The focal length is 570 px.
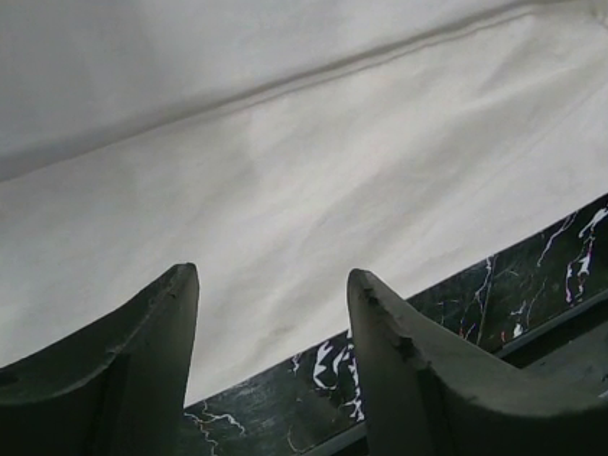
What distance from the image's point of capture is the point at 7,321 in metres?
0.16

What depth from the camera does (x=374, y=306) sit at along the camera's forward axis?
116 mm

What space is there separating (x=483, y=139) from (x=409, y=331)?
13.8 cm

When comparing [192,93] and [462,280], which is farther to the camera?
[462,280]

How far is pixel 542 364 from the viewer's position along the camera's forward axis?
405 mm

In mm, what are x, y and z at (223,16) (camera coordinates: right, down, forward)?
(-22, -57, 147)

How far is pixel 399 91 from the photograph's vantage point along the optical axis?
0.19 m

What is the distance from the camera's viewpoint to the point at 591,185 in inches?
10.95

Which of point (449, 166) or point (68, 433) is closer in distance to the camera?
point (68, 433)

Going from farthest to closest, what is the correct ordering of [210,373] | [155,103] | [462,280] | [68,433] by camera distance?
[462,280]
[210,373]
[155,103]
[68,433]

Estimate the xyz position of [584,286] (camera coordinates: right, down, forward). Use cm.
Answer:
(17.8, 3.7, 36.6)

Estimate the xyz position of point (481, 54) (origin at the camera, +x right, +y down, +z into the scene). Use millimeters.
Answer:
(63, -62, 200)

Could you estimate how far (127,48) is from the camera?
0.14m

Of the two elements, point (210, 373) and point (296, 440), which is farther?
point (296, 440)

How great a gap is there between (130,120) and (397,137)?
0.309 feet

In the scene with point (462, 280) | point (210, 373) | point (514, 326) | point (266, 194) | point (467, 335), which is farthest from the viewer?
point (514, 326)

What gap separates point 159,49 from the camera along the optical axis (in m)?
0.14

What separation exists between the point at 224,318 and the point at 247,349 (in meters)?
0.02

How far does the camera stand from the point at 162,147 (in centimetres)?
16.1

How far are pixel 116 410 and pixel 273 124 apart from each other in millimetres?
113

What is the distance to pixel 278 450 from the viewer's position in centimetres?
30.1

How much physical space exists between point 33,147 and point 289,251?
0.313 feet

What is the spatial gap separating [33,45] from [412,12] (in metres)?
0.11
